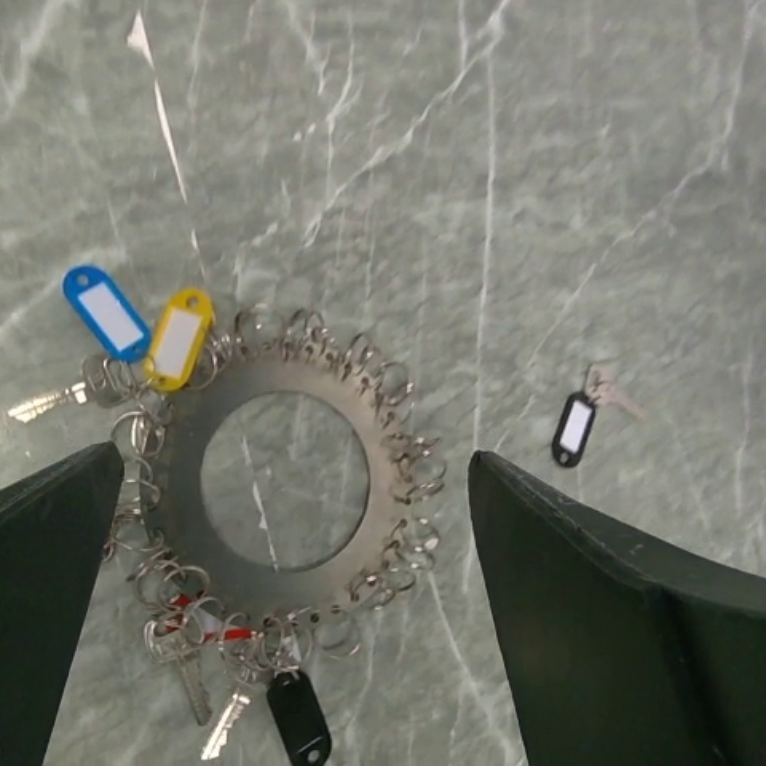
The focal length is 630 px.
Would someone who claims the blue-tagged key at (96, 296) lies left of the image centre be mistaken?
no
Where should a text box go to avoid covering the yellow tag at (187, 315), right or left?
right
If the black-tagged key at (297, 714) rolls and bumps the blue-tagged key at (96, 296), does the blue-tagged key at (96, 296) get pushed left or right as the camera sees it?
left
